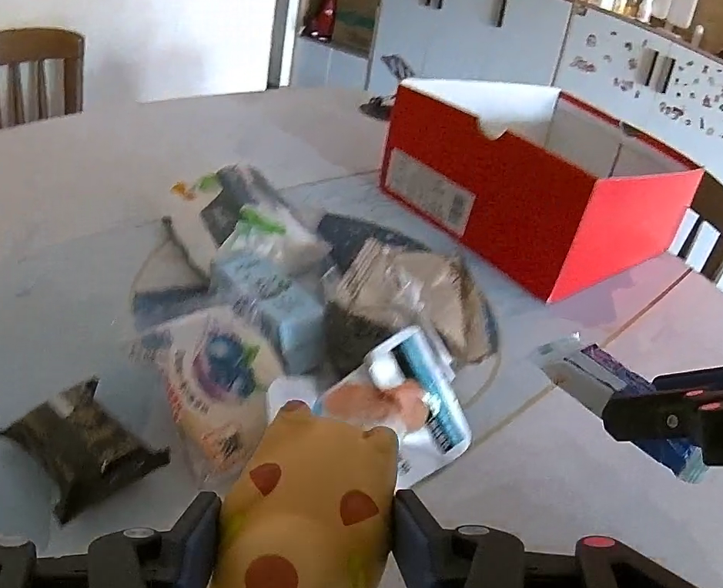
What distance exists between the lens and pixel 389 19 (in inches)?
103.47

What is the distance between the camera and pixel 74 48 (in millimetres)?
1037

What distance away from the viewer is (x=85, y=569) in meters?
0.083

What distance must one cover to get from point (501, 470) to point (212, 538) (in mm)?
204

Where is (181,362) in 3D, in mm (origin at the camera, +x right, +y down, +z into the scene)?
(-80, 30, 247)

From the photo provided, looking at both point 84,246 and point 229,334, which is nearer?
point 229,334

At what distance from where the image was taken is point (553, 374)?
25.4cm

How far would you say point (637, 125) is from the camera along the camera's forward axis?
1943mm

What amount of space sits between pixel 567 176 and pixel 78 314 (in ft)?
1.122

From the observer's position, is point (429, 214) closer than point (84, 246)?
No

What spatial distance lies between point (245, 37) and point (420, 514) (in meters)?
1.521

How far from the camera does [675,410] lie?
0.189m

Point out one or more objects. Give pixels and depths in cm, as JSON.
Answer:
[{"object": "dark wrapped packet", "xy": [81, 448], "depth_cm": 21.2}]

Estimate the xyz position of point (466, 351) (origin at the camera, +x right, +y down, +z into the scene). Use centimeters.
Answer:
(6.2, 3.3, 33.4)

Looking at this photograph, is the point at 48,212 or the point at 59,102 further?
the point at 59,102

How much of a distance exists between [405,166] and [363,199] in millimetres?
49

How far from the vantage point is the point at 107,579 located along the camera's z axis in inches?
2.94

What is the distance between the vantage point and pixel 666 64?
1.778 meters
